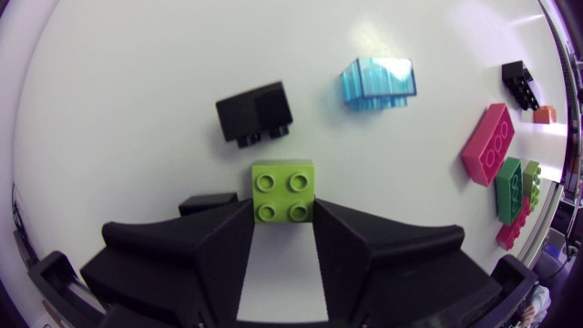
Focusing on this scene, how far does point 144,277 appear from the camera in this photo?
0.037m

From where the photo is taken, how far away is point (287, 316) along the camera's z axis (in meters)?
0.135

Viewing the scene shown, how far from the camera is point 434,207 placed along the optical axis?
145 mm

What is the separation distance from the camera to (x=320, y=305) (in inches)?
5.41
